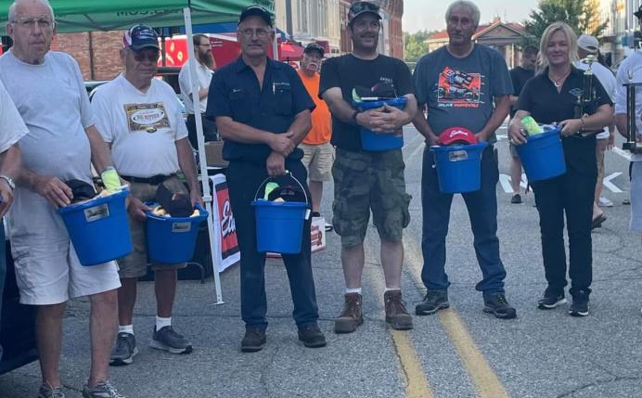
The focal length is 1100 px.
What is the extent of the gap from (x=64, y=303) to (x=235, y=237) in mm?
4880

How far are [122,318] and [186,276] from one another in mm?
2724

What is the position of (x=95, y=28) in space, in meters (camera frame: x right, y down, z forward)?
(-2.24, -1.70, 10.87)

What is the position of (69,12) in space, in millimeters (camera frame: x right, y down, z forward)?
(-1904, -1409, 8272)

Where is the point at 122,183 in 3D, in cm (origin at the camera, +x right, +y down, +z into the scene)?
(-110, -9, 607)

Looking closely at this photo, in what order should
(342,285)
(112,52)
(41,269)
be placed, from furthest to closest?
(112,52) > (342,285) > (41,269)

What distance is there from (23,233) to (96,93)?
5.16 ft

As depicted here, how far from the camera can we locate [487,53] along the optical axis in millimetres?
7472

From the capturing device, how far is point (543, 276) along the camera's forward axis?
8993mm

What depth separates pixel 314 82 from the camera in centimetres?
1180

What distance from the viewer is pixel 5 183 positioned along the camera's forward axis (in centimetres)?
480

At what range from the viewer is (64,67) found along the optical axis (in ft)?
17.9

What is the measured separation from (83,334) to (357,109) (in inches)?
94.4

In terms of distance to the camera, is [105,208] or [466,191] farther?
[466,191]

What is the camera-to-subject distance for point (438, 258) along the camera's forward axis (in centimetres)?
764

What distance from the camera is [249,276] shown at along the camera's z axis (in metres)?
6.80

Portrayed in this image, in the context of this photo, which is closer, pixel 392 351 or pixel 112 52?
pixel 392 351

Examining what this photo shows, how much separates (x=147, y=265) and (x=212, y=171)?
12.6 ft

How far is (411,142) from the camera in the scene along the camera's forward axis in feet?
102

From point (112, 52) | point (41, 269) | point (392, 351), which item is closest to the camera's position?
point (41, 269)

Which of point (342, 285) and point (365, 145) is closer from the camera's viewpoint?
point (365, 145)

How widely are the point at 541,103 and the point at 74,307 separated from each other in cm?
377

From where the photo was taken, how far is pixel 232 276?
31.6 feet
